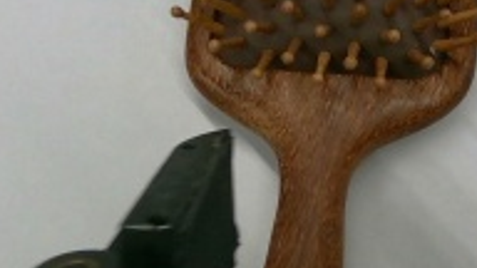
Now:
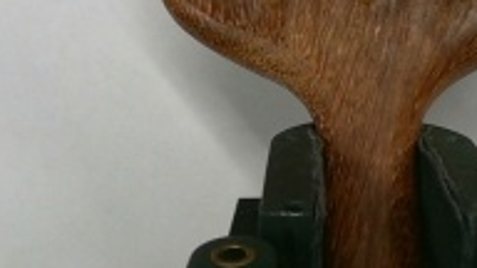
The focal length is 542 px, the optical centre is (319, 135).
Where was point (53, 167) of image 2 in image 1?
[65, 216]
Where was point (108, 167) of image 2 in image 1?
[112, 214]
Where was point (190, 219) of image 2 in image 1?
hidden
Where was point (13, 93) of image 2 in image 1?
[30, 152]
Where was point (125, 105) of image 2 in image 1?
[125, 159]
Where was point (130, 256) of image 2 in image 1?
out of view
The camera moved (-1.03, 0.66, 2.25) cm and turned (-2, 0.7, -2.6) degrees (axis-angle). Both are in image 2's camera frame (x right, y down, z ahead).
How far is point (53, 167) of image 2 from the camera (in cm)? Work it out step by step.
Match in image 1: (65, 216)
Lens distortion: small
Without the rotation = (65, 216) rotated by (2, -0.7, 2.6) degrees = (55, 185)
Disparity in y = 185 - 167 = 18 px
Pixels from centre = 185 - 135 = 50 px
Depth = (focal length × move down - pixels from centre × move ahead) / disparity = (542 × 0.66 - 50 × 2.25) / 18 = (357.72 - 112.5) / 18 = 245.22 / 18 = 13.6 cm
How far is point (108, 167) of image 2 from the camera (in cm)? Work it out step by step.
Match in image 1: (112, 214)
Lens distortion: small
Without the rotation = (112, 214) rotated by (2, -0.7, 2.6) degrees = (102, 185)
Disparity in y = 185 - 167 = 18 px
Pixels from centre = 185 - 135 = 50 px
Depth = (focal length × move down - pixels from centre × move ahead) / disparity = (542 × 0.66 - 50 × 2.25) / 18 = (357.72 - 112.5) / 18 = 245.22 / 18 = 13.6 cm
